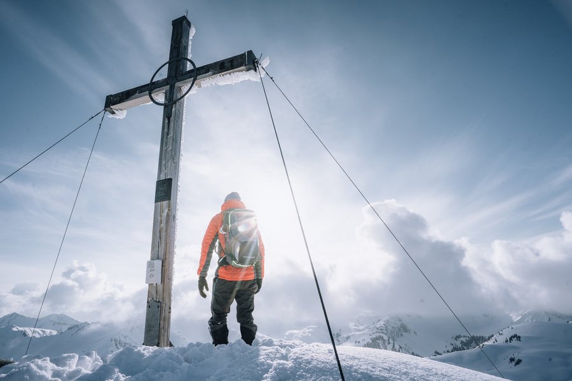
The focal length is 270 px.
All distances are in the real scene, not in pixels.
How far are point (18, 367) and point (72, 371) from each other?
430mm

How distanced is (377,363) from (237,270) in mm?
2158

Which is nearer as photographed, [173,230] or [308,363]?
[308,363]

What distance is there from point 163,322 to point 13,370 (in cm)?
169

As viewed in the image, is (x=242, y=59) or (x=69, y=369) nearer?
(x=69, y=369)

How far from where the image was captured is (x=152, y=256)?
4152 millimetres

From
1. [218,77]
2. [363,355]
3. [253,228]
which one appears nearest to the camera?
[363,355]

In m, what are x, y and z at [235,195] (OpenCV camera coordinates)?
(-0.85, 0.08, 4.52)

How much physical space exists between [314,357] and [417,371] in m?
1.15

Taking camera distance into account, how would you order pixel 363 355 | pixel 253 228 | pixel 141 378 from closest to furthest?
pixel 141 378 → pixel 363 355 → pixel 253 228

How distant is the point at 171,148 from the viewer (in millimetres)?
4598

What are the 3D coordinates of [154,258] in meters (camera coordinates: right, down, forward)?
(-2.04, 1.05, 4.15)

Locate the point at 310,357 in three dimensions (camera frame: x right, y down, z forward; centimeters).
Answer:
(25, 174, 279)

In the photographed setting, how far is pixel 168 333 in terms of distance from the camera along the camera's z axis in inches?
158

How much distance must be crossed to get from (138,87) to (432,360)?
22.3 feet

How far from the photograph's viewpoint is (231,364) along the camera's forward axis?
2.66 meters

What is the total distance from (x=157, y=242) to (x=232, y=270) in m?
1.25

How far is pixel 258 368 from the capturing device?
2.55 metres

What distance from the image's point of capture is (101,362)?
286 centimetres

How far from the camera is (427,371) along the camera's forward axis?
2930 millimetres

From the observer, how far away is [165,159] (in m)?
4.55

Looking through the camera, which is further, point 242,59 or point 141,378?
point 242,59

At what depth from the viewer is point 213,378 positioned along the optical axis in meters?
2.44
